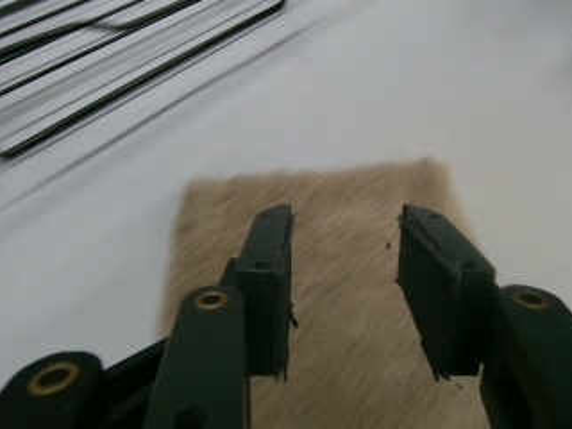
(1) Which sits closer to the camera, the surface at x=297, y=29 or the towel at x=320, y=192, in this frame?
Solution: the towel at x=320, y=192
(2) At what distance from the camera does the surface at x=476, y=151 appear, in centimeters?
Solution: around 21.0 centimeters
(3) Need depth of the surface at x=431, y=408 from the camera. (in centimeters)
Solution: around 13.8 centimeters
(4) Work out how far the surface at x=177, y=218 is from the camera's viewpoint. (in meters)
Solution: around 0.183 meters
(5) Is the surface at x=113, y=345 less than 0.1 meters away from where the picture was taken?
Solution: no
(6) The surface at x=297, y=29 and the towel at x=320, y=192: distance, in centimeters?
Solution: around 12.7 centimeters
